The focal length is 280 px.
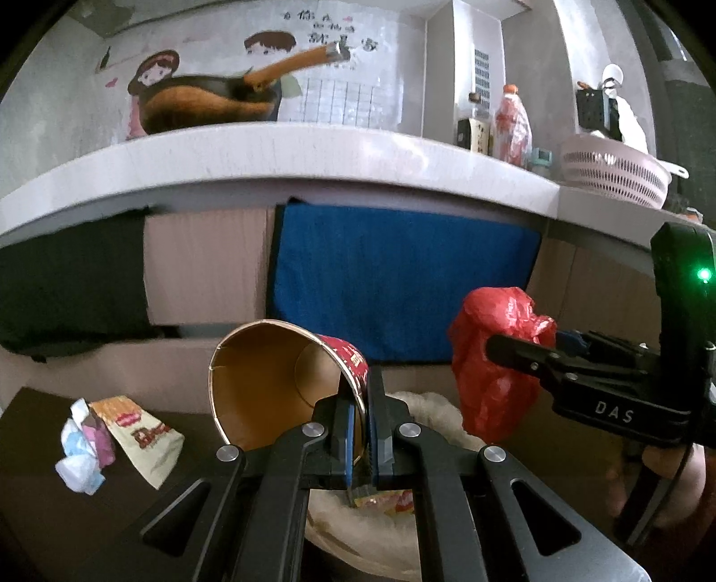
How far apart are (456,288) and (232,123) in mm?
462

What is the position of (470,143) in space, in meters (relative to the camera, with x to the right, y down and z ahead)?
(0.271, -0.386, 0.549)

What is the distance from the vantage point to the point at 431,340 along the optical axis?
35.7 centimetres

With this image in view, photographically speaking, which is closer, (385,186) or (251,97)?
(385,186)

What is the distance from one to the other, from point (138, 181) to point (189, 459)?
31.2 centimetres

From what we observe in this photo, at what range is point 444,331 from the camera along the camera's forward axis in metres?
0.36

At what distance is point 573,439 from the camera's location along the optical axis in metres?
0.29

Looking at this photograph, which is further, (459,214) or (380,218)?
(459,214)

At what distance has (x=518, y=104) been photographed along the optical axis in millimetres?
441

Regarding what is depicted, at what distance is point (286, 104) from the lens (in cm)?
63.9

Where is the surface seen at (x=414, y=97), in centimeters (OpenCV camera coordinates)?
(18.5, -67.4, 71.2)

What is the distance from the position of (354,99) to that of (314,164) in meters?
0.67

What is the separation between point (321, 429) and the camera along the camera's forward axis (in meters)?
0.08

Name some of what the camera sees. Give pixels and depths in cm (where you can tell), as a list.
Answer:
- white countertop [313,156]: 22.2 cm
- black cloth [72,286]
- red paper cup [278,381]: 13.6 cm
- snack wrapper [143,439]: 21.9 cm
- pink basket [617,170]
- crumpled tissue [80,452]

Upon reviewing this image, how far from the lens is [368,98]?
685 millimetres

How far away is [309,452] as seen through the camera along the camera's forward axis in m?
0.07

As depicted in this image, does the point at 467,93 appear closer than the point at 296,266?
No

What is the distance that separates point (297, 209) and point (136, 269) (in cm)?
19.0
